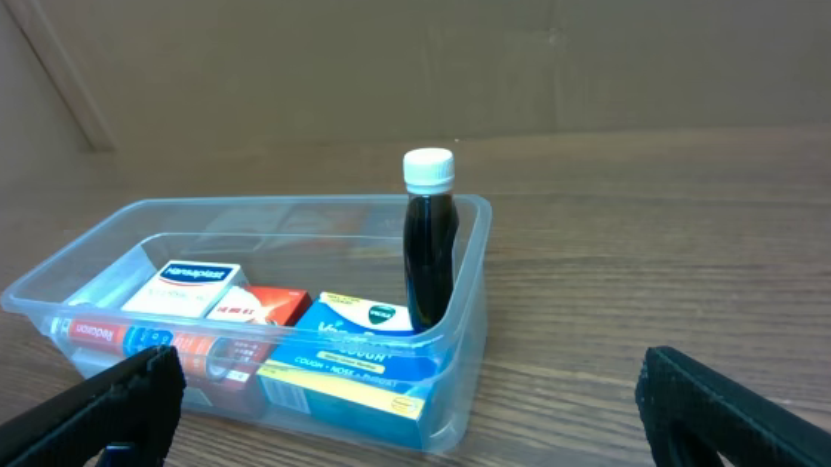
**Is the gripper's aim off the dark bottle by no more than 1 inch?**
no

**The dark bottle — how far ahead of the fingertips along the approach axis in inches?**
7.1 inches

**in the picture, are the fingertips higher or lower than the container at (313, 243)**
lower

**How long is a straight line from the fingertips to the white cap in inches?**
7.5 inches

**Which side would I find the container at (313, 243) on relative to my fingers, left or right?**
left

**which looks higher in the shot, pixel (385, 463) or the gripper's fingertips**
the gripper's fingertips

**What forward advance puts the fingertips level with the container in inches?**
10.2 inches

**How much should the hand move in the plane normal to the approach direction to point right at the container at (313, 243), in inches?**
left: 2.9 inches; down: 4.7 inches

